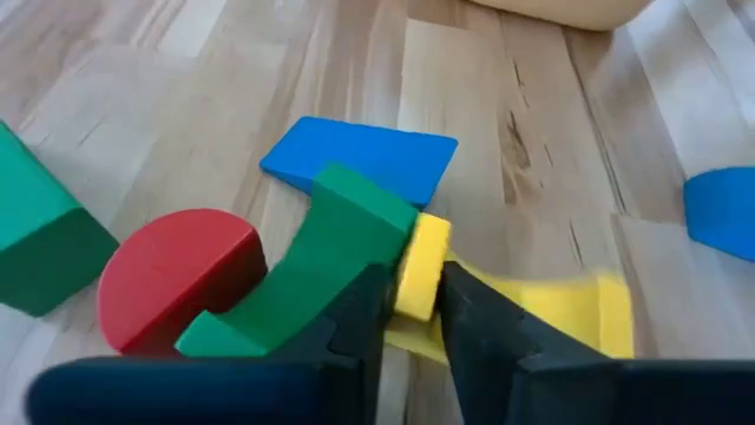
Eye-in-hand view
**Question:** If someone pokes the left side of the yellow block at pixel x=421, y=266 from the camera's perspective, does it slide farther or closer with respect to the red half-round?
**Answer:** farther

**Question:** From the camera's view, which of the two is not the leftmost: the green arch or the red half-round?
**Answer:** the green arch

